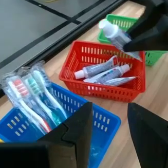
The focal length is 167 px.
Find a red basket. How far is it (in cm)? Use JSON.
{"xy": [102, 88], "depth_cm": 29.8}
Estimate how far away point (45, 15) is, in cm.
210.7
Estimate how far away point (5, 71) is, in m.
1.513
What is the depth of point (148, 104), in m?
0.330
